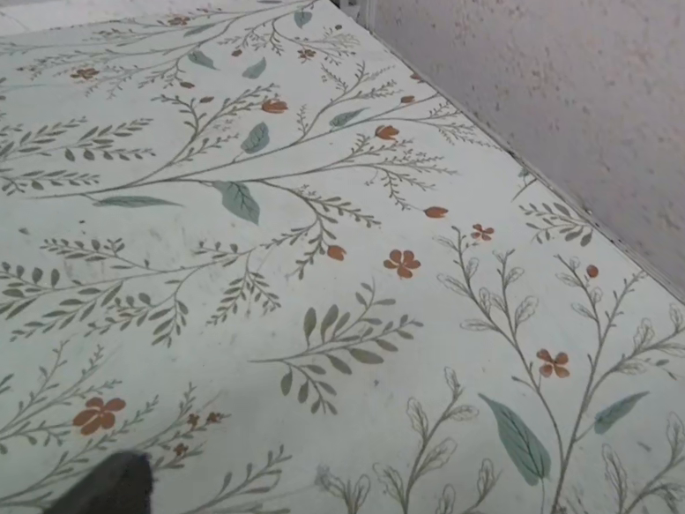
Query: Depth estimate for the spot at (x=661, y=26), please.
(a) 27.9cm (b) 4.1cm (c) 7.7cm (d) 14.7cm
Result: (a) 27.9cm
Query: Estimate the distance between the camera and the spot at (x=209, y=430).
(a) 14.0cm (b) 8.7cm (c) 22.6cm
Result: (c) 22.6cm
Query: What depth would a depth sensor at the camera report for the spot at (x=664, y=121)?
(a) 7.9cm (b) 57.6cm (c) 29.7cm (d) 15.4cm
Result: (c) 29.7cm
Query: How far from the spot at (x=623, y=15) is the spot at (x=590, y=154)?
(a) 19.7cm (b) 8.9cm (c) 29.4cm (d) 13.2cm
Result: (b) 8.9cm
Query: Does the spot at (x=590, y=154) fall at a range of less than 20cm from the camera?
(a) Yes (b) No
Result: (b) No
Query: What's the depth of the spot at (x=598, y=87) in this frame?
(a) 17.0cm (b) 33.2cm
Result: (b) 33.2cm
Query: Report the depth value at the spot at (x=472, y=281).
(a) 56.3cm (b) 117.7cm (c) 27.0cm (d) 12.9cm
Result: (c) 27.0cm
